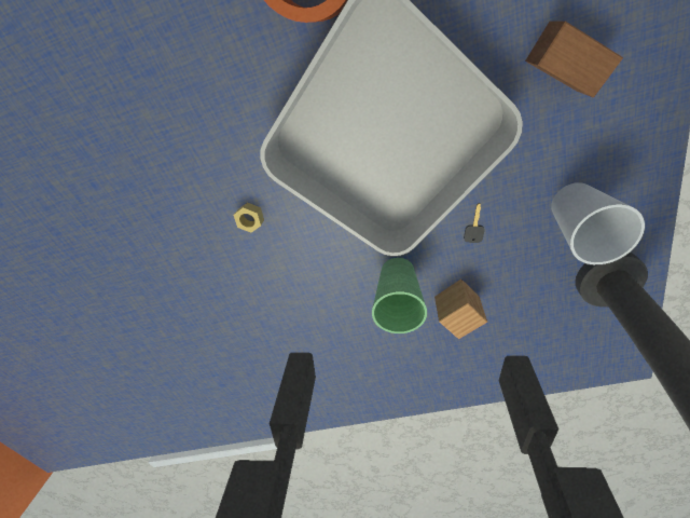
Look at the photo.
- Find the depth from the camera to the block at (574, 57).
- The distance from the camera to the block at (574, 57) is 13.0 in.
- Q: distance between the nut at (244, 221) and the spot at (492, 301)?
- The distance separating the nut at (244, 221) and the spot at (492, 301) is roughly 15.1 in.
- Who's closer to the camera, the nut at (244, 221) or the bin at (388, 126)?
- The nearer to the camera, of the nut at (244, 221) and the bin at (388, 126), is the bin.
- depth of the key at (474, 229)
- From the viewpoint of this photo, the key at (474, 229) is 18.9 in away.
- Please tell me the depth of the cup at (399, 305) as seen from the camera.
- In camera coordinates, the cup at (399, 305) has a depth of 20.1 in.
